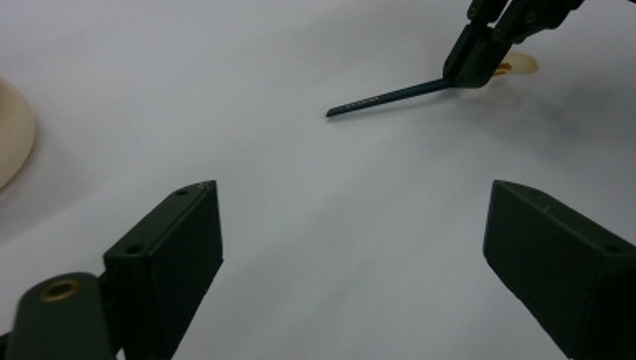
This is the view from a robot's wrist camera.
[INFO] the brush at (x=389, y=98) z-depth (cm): 25
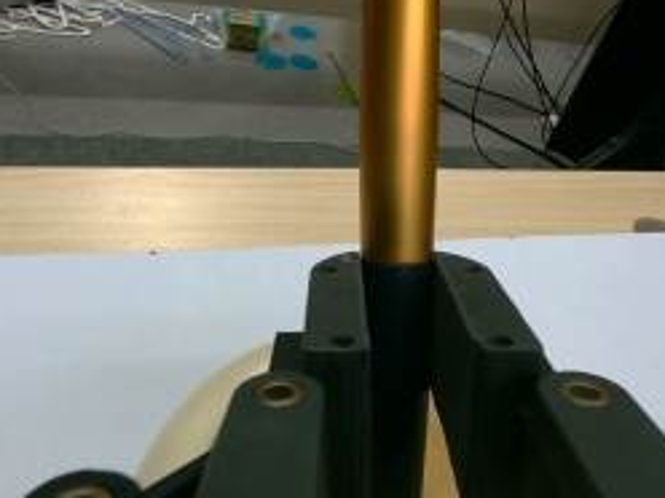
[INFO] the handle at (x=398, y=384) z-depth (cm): 9
